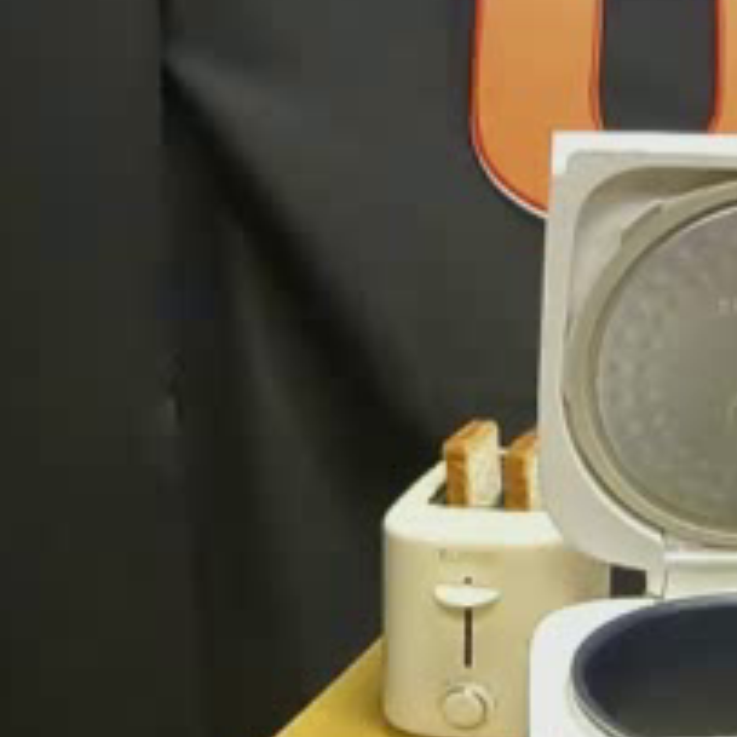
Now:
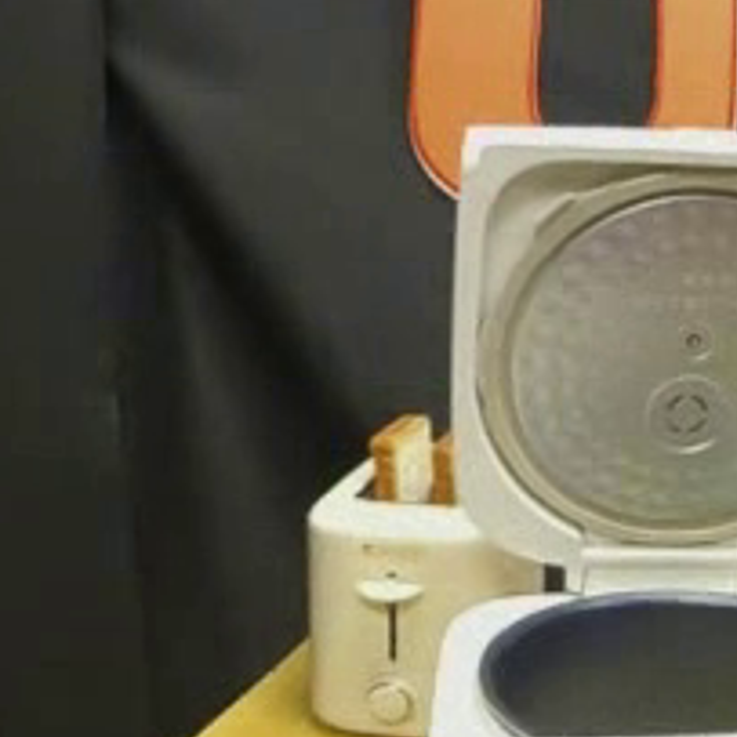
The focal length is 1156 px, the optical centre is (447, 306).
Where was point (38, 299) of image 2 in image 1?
[98, 305]
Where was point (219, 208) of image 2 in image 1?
[280, 214]
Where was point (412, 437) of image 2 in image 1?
[482, 442]
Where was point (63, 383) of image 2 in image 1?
[123, 389]
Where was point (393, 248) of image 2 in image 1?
[456, 254]
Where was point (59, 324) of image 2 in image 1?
[120, 330]
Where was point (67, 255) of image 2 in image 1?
[127, 261]
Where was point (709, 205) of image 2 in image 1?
out of view
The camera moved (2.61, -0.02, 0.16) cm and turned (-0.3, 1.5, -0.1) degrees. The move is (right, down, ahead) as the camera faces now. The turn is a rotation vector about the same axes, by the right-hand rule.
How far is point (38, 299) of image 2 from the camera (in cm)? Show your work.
Match in image 1: (98, 305)
Lens distortion: too large to triangulate
Estimated depth ≈ 90.2 cm
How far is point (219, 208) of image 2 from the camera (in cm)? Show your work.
Match in image 1: (280, 214)
Lens distortion: too large to triangulate
Estimated depth ≈ 95.9 cm
